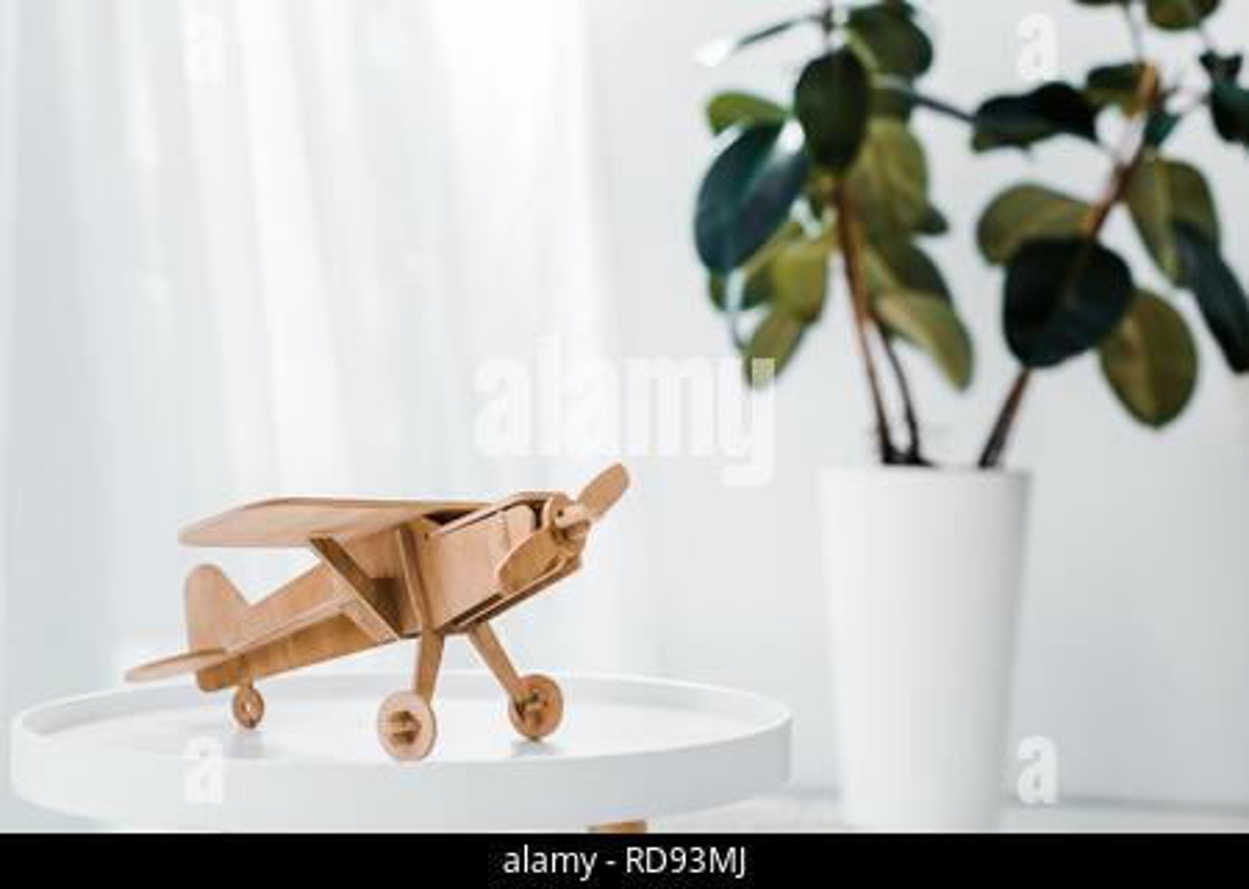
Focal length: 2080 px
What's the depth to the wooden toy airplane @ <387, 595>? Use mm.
Approximately 1270 mm.
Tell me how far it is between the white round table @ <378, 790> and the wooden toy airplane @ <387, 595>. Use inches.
Approximately 6.2 in.
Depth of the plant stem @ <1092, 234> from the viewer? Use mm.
Approximately 2014 mm.
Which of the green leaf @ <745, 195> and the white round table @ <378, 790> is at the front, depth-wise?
The white round table.
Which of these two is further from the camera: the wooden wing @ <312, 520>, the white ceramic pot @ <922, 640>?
The white ceramic pot.
